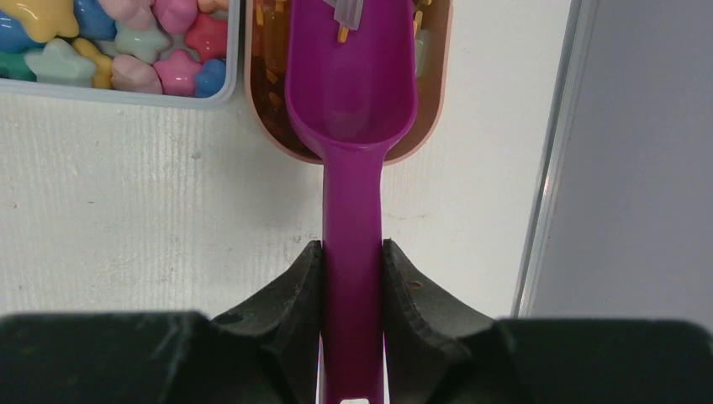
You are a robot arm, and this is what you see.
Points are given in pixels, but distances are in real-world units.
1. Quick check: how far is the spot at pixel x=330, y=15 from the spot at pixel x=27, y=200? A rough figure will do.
Approximately 7 inches.
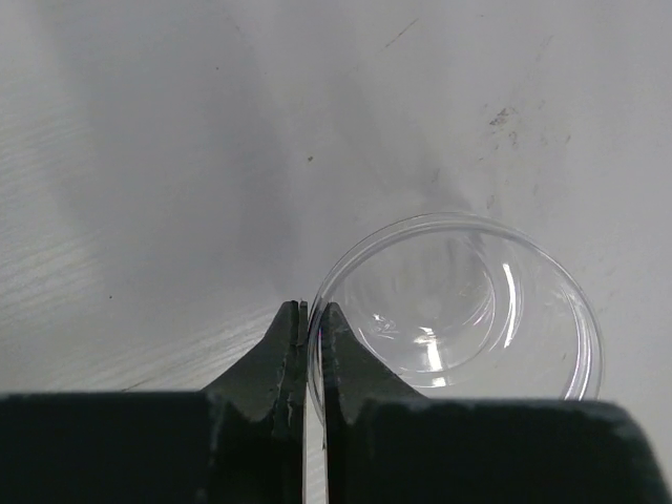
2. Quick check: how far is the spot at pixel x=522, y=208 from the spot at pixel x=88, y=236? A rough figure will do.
Approximately 7 inches.
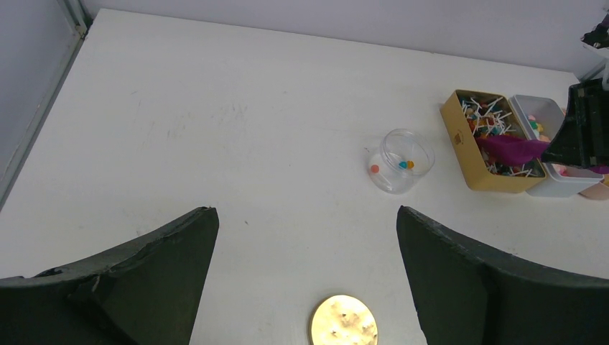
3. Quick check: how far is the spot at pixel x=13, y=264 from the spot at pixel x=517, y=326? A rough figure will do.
Approximately 19 inches.
